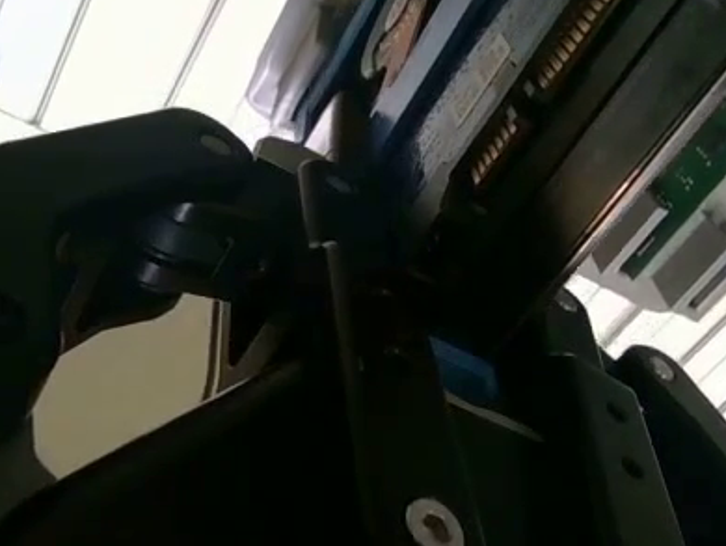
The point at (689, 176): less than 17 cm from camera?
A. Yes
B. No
B
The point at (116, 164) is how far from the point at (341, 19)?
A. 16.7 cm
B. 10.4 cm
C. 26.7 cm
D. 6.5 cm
A
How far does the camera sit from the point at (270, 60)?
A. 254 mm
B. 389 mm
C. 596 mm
A
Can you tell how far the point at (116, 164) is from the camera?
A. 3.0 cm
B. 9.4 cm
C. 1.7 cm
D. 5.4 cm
B
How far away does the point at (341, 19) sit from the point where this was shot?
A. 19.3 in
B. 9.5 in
B
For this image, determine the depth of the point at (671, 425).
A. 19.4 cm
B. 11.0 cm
B
